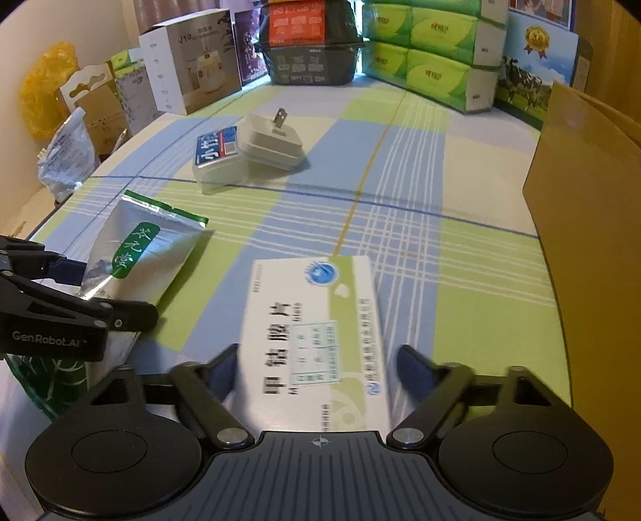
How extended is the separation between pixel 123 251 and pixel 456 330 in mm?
224

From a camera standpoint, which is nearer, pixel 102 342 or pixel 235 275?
pixel 102 342

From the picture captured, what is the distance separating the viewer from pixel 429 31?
33.2cm

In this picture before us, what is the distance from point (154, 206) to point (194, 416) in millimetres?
191

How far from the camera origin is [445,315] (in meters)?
0.178

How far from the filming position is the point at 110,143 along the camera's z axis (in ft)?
2.946

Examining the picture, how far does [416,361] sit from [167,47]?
549mm

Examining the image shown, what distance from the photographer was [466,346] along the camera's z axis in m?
0.162

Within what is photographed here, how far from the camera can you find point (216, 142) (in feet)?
0.935

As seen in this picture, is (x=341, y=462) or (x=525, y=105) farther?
(x=525, y=105)

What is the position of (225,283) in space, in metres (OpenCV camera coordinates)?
(-0.065, 0.004, 0.205)

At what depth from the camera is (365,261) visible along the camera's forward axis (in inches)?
7.14

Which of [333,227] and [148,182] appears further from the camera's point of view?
[148,182]

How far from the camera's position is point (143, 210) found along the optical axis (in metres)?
0.198

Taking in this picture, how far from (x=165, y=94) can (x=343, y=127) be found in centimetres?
36.6

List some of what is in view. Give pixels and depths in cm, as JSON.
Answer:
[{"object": "medicine box", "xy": [317, 333], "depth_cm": 13.5}]

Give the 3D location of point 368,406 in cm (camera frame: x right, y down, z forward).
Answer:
(2.0, 5.2, 11.2)

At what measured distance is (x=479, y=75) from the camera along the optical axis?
1.093 feet
